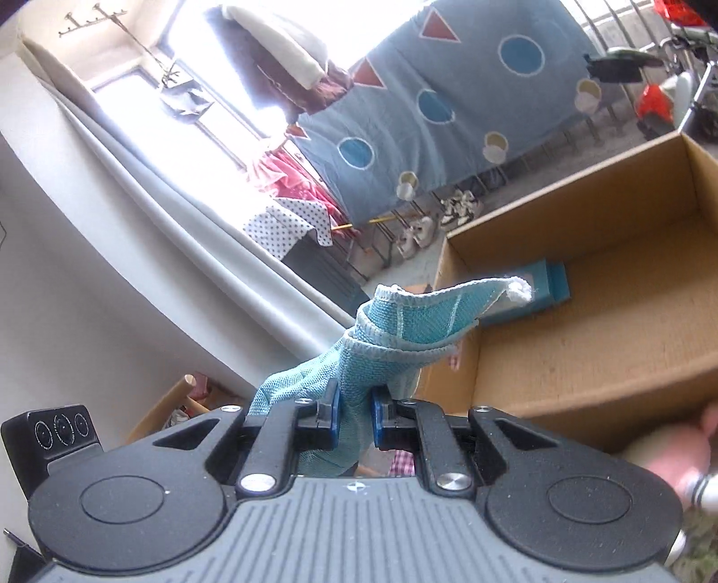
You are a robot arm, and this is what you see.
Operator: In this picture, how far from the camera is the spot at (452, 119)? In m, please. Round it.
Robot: 1.4
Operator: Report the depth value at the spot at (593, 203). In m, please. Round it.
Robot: 0.3
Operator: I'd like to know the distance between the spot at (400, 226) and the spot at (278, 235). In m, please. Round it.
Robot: 0.9
